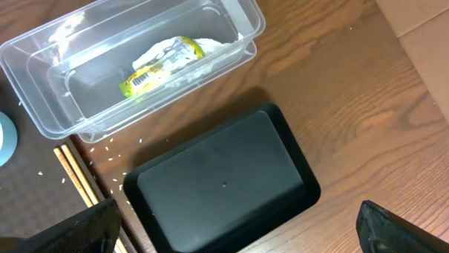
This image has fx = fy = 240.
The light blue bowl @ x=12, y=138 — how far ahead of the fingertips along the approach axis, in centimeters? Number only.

23.4

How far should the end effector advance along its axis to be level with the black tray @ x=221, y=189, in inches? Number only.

10.2

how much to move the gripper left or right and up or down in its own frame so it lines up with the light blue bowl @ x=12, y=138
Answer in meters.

0.322 to the left, 0.079 down

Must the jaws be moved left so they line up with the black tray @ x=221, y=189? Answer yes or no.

Yes

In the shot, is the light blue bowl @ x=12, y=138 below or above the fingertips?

Above

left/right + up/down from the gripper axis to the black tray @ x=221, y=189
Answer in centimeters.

2.5 to the left, 18.4 down

